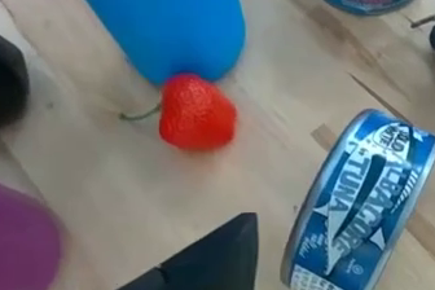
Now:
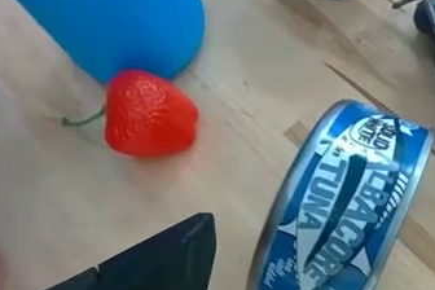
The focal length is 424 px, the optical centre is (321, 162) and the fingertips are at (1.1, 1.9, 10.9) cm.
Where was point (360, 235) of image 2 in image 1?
[378, 217]
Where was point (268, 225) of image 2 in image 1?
[304, 208]
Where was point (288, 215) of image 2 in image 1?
[321, 200]
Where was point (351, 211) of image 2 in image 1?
[372, 198]
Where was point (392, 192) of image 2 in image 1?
[405, 185]
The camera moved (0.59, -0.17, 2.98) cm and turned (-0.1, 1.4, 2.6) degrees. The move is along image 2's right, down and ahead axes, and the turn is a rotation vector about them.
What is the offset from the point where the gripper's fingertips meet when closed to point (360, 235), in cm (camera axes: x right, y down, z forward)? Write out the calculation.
In image 1: (378, 217)
Lens distortion: small
Corrected for the turn = (378, 217) rotated by (0.1, -1.4, -2.6) degrees = (370, 214)
Disparity in y = 214 − 235 = -21 px
Pixels from centre = 214 − 162 = 52 px
Depth = (focal length × move down − pixels from centre × move ahead) / disparity = (424 × (-0.17) − 52 × 2.98) / (-21) = (-72.08 − 154.96) / (-21) = -227.04 / (-21) = 10.8 cm
Right of the camera = (x − centre x) × depth / focal length = (360 − 321) × 10.8 / 424 = 1.0 cm
Down from the camera = (y − centre y) × depth / focal length = (235 − 162) × 10.8 / 424 = 1.9 cm
From the fingertips = (right, down, depth) − fingertips = (1.0, 1.9, 10.8) − (1.1, 1.9, 10.9) = (-0.1, 0.0, -0.1) cm
Between the fingers? yes
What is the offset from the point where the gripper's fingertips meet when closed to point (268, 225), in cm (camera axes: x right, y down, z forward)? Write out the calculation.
In image 1: (304, 208)
Lens distortion: small
Corrected for the turn = (304, 208) rotated by (0.1, -1.4, -2.6) degrees = (296, 208)
Disparity in x = 296 − 268 = 28 px
Pixels from centre = 296 − 321 = -25 px
Depth = (focal length × move right − pixels from centre × move ahead) / disparity = (424 × 0.59 − (-25) × 2.98) / 28 = (250.16 − (-74.5)) / 28 = 324.66 / 28 = 11.6 cm
Right of the camera = (x − centre x) × depth / focal length = (268 − 321) × 11.6 / 424 = -1.4 cm
Down from the camera = (y − centre y) × depth / focal length = (225 − 162) × 11.6 / 424 = 1.7 cm
From the fingertips = (right, down, depth) − fingertips = (-1.4, 1.7, 11.6) − (1.1, 1.9, 10.9) = (-2.5, -0.2, 0.7) cm
Between the fingers? maybe
